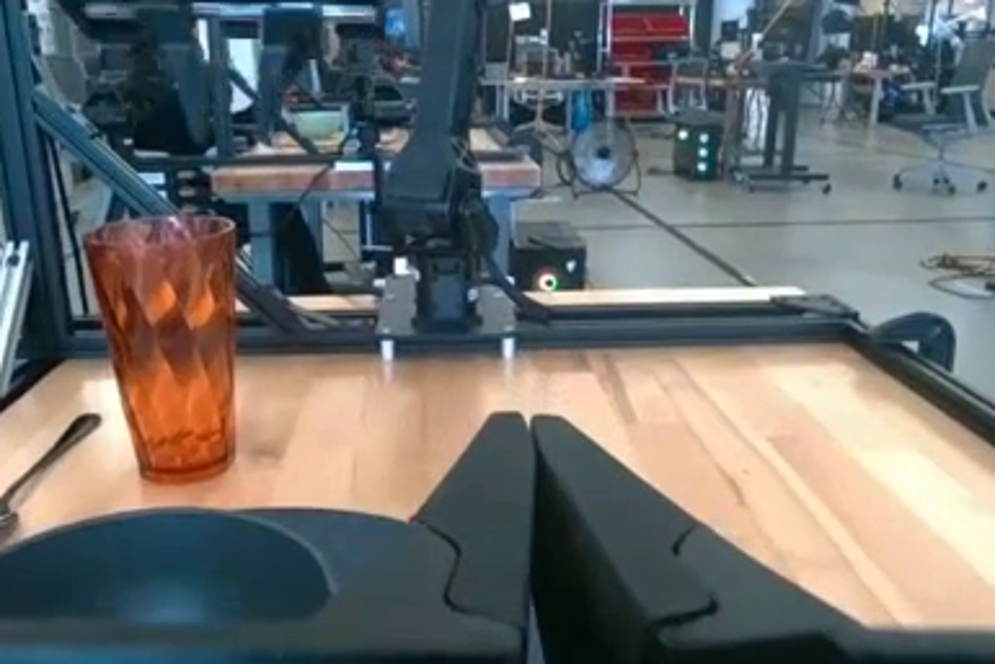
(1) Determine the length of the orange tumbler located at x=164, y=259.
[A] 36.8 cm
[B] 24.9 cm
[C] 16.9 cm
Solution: C
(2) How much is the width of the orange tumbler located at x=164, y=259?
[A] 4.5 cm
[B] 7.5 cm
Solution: B
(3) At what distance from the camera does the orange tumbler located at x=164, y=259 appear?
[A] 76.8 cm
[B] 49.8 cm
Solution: B
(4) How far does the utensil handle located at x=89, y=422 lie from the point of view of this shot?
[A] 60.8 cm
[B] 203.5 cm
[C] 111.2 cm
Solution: A
